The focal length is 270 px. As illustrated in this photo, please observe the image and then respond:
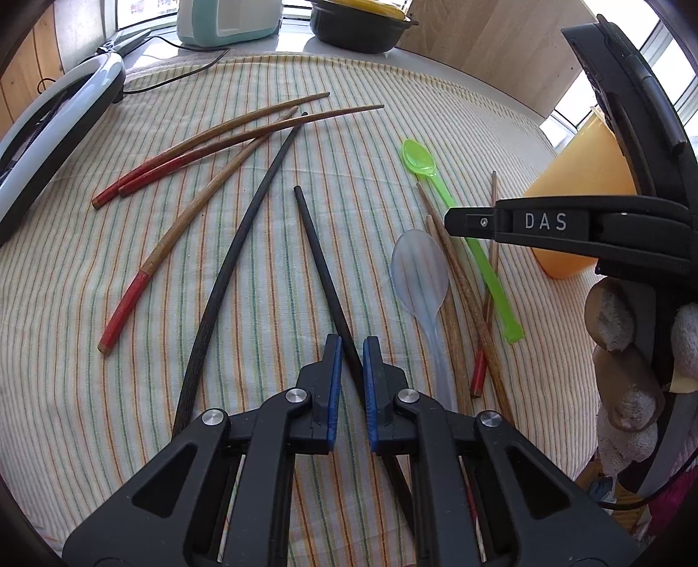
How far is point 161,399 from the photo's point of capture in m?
0.090

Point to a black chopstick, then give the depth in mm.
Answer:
[320,261], 140 mm

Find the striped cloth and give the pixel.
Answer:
(87,305)

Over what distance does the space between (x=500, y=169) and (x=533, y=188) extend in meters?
0.064

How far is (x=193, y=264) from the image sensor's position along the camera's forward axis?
121mm

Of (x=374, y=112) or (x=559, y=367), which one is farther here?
(x=374, y=112)

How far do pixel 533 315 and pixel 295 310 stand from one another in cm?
17.8

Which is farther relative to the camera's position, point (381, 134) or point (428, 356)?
point (381, 134)

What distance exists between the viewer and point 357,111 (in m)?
0.203

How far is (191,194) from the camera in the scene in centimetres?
13.5

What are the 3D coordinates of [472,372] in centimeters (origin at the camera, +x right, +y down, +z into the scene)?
(7.3, 5.7, 14.1)

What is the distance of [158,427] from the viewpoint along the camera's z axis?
0.276 feet

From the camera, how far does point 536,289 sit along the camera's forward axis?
0.188 metres

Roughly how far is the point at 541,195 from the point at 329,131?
0.624ft

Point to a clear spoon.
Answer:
(421, 274)

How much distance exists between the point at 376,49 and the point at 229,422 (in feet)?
1.569

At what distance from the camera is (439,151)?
0.223m

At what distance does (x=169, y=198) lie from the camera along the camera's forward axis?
0.129m

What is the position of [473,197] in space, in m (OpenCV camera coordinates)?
(0.107, -0.068, 0.209)

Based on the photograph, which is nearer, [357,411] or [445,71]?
[357,411]
